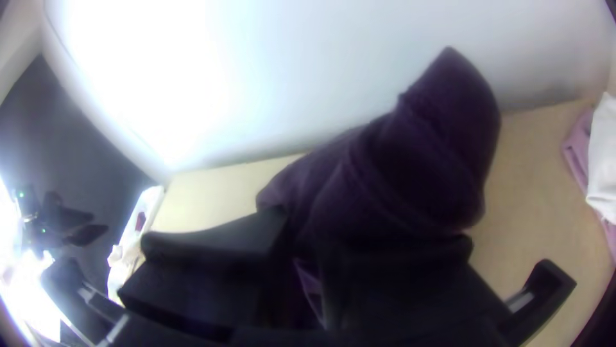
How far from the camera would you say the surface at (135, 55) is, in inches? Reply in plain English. The surface at (135, 55) sits about 18.2 inches away.
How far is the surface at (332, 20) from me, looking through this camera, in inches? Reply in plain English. Looks like 12.8 inches.
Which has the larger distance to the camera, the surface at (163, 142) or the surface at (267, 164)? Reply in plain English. The surface at (163, 142) lies farther out.
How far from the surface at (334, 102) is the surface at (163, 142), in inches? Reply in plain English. It comes to 30.4 inches.
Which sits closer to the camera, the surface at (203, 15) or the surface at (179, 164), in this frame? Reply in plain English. The surface at (203, 15) is closer to the camera.
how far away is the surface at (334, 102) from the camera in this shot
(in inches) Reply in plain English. 18.0 inches or so.
